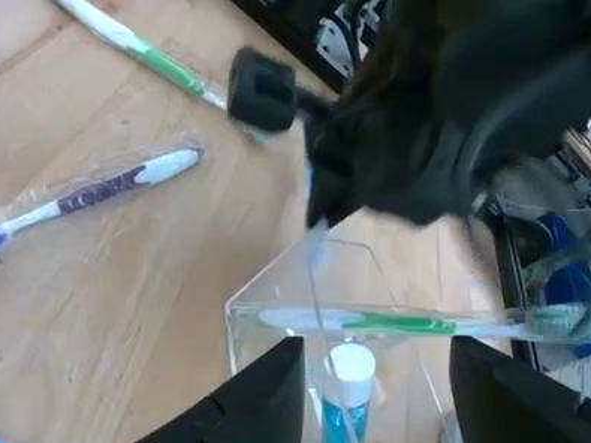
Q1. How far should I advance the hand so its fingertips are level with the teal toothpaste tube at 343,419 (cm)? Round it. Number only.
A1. 9

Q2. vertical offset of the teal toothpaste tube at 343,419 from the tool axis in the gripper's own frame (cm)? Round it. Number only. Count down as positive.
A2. 9

